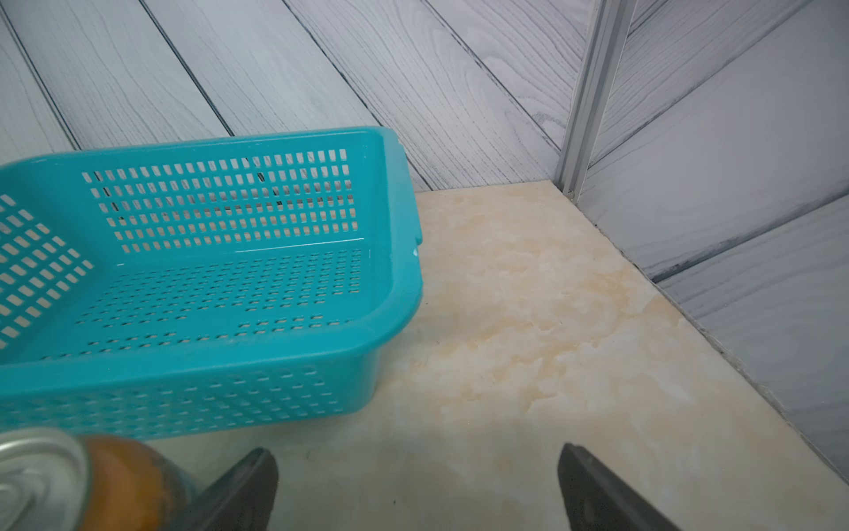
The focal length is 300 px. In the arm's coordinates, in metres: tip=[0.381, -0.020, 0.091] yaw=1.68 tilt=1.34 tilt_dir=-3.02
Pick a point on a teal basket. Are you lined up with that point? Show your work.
Teal basket: at (210, 279)
Spot straight below the gripper: (427, 527)
Gap right in the image: about -0.210 m
Gap up in the image: about 0.181 m
Image right, in the arm's axes = (cos(yaw), sin(yaw)) = (cos(1.68), sin(1.68)) = (-0.109, 0.994)
Image up, in the arm's axes = (-sin(yaw), cos(yaw)) = (-0.994, -0.109)
Move = gap right * image right + gap up * image up = -0.210 * (-0.109, 0.994) + 0.181 * (-0.994, -0.109) = (-0.157, -0.228) m
Target = tip + move = (0.381, -0.020) + (-0.157, -0.228) = (0.224, -0.248) m
Length of the move = sqrt((-0.157)^2 + (-0.228)^2) = 0.277 m
Lined up (within 0.02 m)? 0.277 >= 0.02, so no
